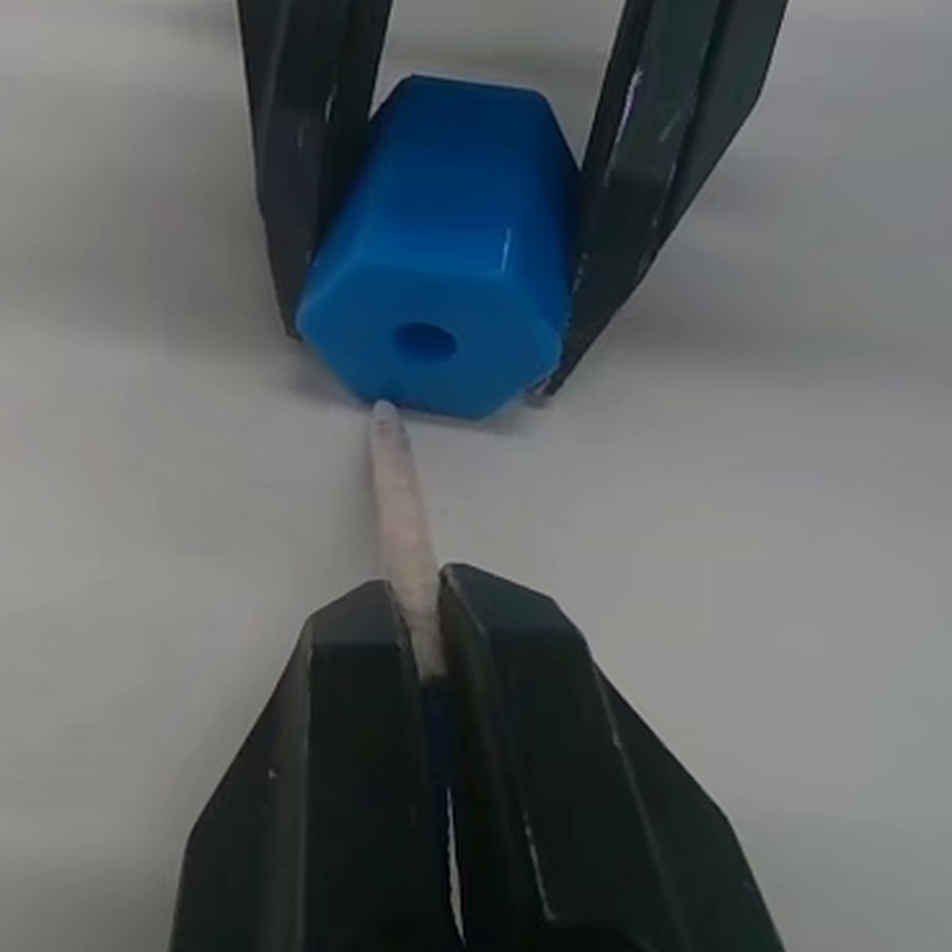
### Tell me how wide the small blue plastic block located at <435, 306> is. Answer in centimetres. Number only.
2.5

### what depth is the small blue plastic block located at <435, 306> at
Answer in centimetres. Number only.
10.4

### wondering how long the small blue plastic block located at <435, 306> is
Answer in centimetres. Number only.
3.9

